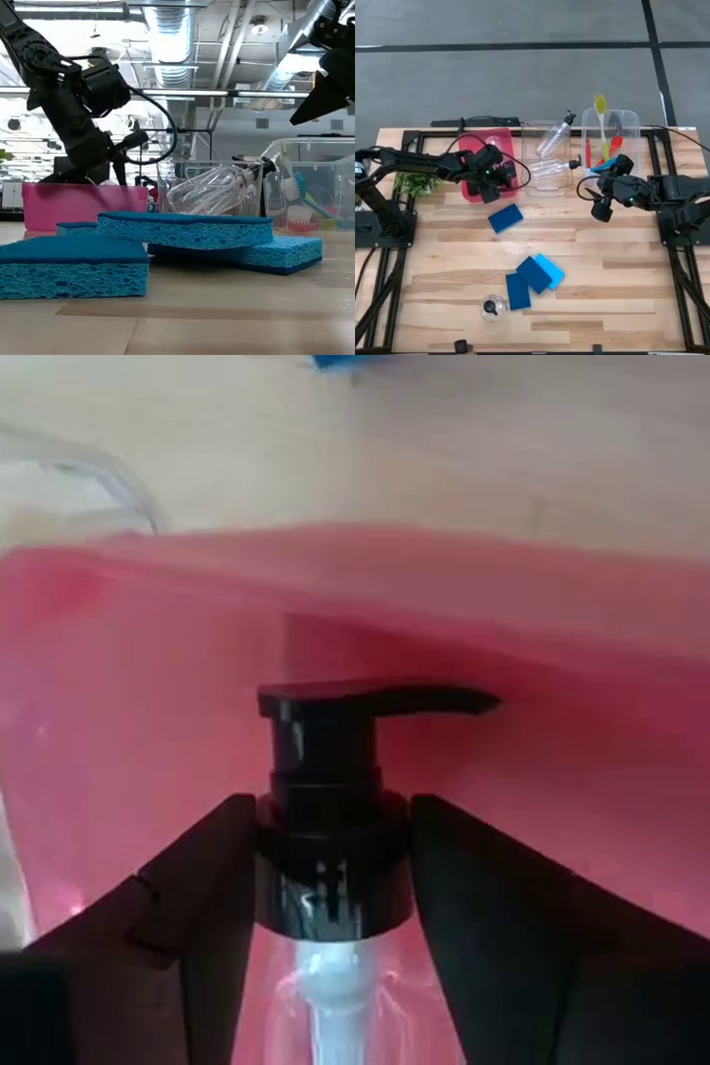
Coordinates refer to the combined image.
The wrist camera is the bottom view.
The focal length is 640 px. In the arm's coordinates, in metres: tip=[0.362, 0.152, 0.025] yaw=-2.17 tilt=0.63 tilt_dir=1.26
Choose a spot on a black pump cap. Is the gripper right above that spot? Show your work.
Black pump cap: pixel (332, 715)
Spot straight below the gripper: (337, 827)
Error right in the picture ≈ 0.000 m
Error up in the picture ≈ 0.023 m
Picture right, in the arm's axes = (cos(yaw), sin(yaw)) = (cos(-2.17), sin(-2.17)) = (-0.564, -0.826)
Picture up, in the arm's axes = (-sin(yaw), cos(yaw)) = (0.826, -0.564)
Move = error right × picture right + error up × picture up = 0.000 × (-0.564, -0.826) + 0.023 × (0.826, -0.564) = (0.019, -0.013) m
New position = tip + move = (0.362, 0.152) + (0.019, -0.013) = (0.381, 0.139) m
Length of the move = √(0.019² + (-0.013)²) = 0.023 m
Lined up (within 0.02 m)? 0.023 ≥ 0.02, so no
